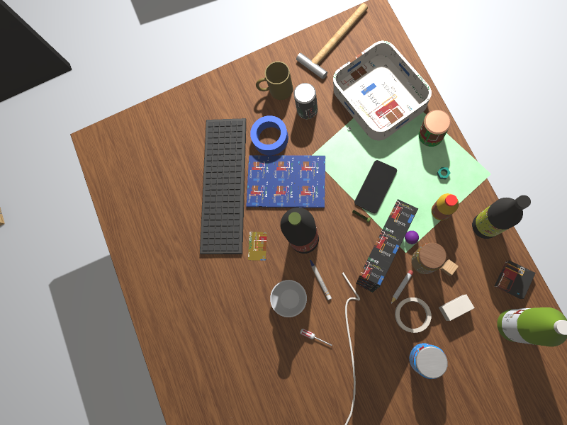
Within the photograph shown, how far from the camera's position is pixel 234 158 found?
59.52 inches

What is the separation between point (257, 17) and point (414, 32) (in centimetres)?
74.4

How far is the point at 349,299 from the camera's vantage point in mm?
1391

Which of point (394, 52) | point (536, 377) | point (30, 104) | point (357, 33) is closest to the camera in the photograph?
point (536, 377)

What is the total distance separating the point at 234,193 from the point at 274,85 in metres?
0.348

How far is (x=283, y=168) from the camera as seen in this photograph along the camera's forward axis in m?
1.492

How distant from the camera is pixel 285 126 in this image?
1.482 metres

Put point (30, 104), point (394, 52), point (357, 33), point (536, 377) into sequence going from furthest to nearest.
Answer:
point (30, 104) > point (357, 33) > point (394, 52) > point (536, 377)

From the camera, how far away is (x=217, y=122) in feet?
5.068

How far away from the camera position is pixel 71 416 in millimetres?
2033

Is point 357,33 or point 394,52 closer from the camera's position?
point 394,52

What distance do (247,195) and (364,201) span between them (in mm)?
356

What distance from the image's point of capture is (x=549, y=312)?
109.0 centimetres

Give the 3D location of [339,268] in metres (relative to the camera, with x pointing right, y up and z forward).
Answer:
(0.163, -0.165, 1.419)

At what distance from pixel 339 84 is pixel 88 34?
1.536 m

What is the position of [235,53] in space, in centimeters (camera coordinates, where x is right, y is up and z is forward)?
(-22.8, 76.0, 230.9)

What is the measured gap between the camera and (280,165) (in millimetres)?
1495

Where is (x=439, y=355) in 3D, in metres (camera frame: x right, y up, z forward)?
(0.397, -0.365, 1.230)

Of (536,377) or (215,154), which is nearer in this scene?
(536,377)

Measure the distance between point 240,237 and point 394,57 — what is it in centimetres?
73.1

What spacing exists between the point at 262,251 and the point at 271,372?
1.144 ft

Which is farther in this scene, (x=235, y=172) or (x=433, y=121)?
(x=235, y=172)

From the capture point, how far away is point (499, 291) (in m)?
1.354
